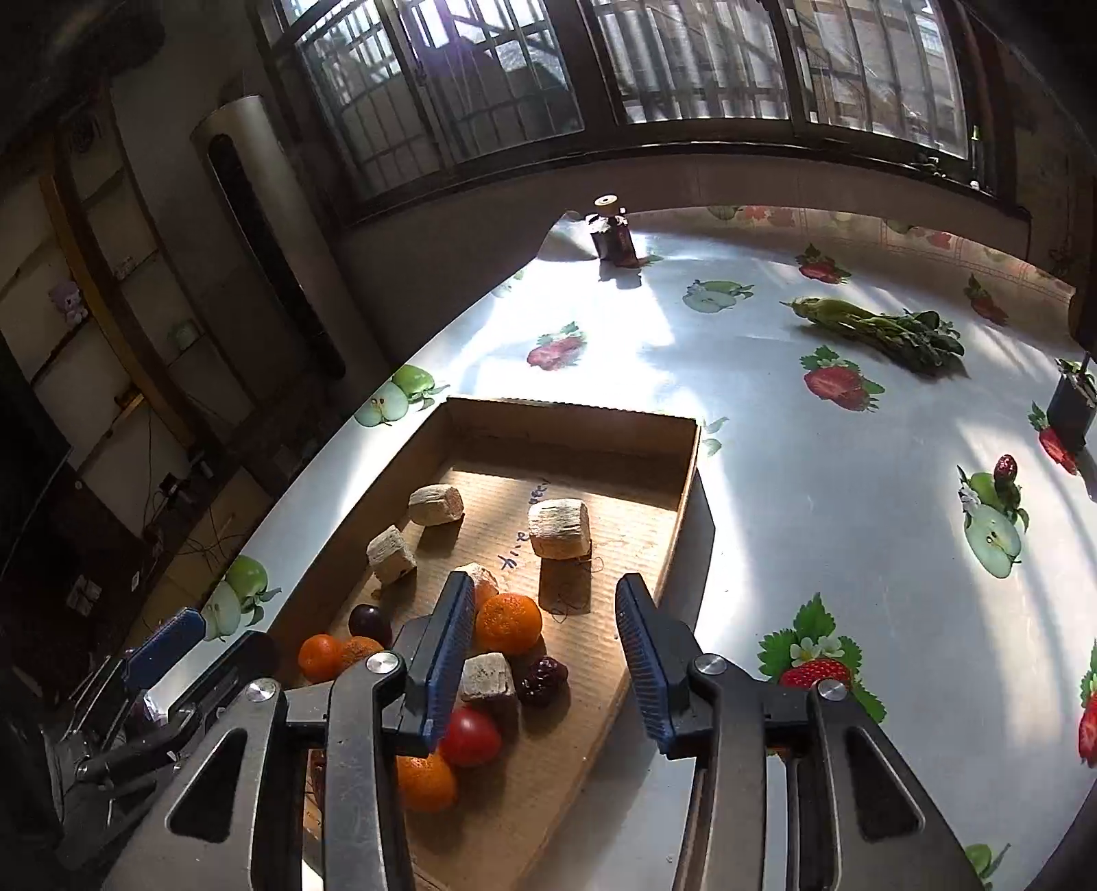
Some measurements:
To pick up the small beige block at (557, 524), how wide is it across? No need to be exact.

31 millimeters

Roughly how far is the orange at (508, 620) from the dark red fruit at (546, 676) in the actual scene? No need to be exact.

33 millimeters

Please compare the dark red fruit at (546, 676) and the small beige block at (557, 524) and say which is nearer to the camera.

the dark red fruit

